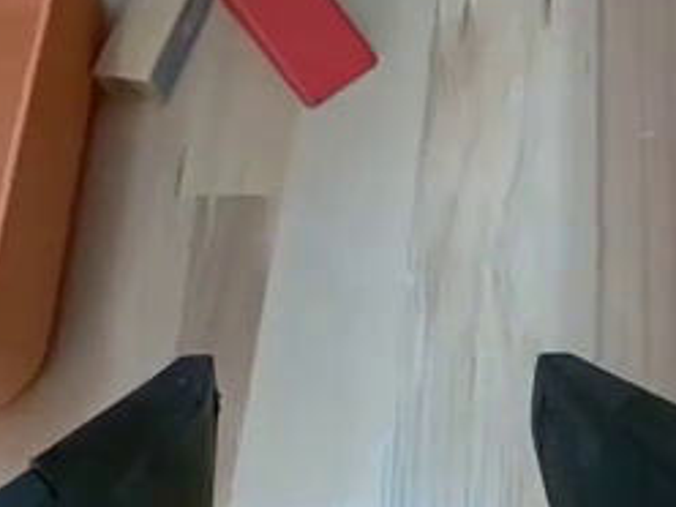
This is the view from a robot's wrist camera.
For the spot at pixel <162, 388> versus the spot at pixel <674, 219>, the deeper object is the spot at pixel <674, 219>.
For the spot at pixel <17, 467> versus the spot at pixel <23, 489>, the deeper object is the spot at pixel <17, 467>.
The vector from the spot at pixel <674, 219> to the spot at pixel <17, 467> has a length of 8.3 inches.
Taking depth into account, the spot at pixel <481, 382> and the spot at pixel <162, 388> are 6.5 inches apart.
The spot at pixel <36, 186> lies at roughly 10.6 inches from the camera.
